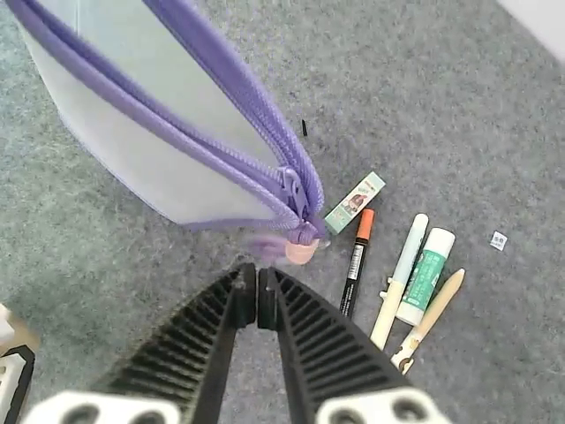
Using depth, how far is the small box at (356, 201) from the green glue stick at (425, 274) (cm)? Number only.
Answer:
8
Give me the depth of the white pen at (401, 279). Measure in cm. Number only.
Answer:
33
So how long's the green glue stick (cm)? Number only.
Answer:
8
